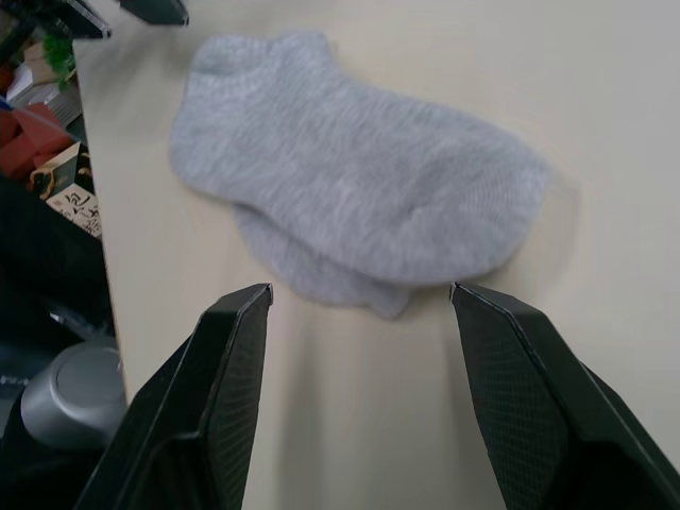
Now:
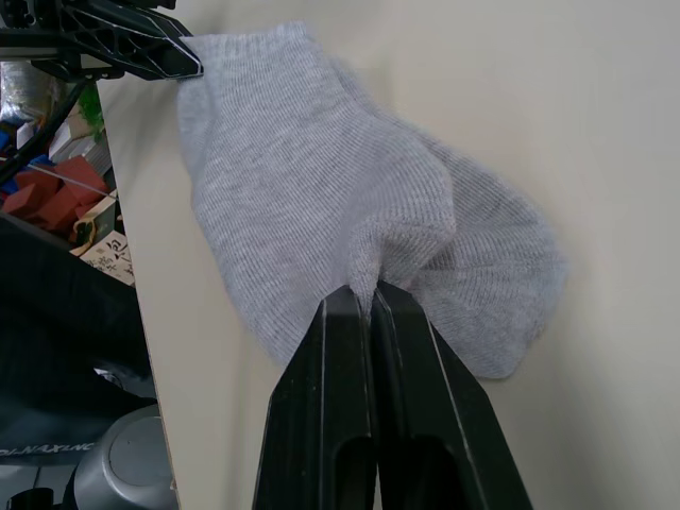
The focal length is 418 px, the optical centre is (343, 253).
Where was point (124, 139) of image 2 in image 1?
[94, 77]
